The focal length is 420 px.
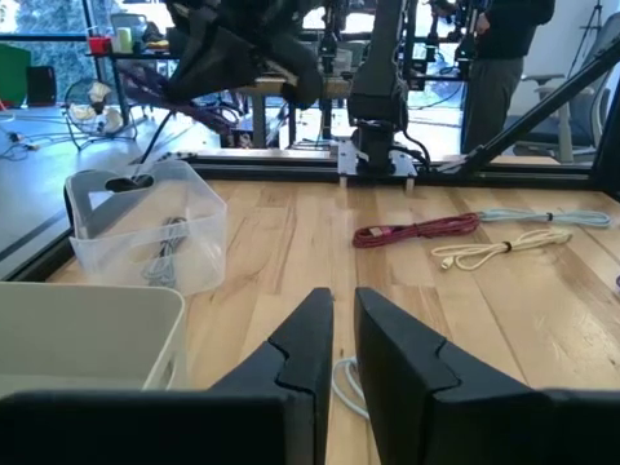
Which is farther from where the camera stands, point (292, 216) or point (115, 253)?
point (292, 216)

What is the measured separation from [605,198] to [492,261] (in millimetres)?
313

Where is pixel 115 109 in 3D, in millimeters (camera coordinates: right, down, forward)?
(-1824, -1157, 3899)

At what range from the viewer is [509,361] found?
0.336 m

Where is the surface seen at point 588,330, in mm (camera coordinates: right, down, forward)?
(247, 87, 369)

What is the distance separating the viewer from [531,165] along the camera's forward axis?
2.388ft

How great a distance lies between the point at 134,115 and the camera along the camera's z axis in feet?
13.670

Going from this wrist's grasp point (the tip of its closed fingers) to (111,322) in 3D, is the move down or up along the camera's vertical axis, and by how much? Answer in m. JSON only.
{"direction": "down", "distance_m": 0.044}

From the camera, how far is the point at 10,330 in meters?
0.301

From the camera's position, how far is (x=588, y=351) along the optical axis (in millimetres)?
345

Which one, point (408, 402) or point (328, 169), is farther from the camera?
point (328, 169)

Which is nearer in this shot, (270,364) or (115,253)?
(270,364)

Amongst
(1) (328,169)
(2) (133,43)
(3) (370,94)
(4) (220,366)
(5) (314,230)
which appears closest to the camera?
(4) (220,366)

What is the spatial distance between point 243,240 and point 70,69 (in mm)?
4733

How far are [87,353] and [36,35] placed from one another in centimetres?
501.9

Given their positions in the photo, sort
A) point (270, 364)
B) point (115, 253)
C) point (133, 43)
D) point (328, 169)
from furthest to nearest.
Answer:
point (133, 43) > point (328, 169) > point (115, 253) > point (270, 364)

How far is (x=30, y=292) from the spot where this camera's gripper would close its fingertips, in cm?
27.2

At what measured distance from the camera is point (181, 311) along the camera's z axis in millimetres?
261

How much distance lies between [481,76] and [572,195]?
1244 millimetres

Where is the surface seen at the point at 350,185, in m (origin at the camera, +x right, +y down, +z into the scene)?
(0.067, -0.078, 0.693)

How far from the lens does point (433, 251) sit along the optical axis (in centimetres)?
49.7

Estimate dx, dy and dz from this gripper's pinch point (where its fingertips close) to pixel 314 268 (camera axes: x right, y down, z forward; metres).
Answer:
(-0.004, 0.019, 0.354)

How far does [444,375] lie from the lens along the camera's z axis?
6.2 centimetres

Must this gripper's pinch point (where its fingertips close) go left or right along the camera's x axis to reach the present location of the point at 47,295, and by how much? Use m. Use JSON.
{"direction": "left", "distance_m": 0.193}

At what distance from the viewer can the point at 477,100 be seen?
175.8 centimetres

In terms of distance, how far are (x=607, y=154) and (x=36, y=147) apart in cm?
446.1

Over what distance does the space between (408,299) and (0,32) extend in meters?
5.239
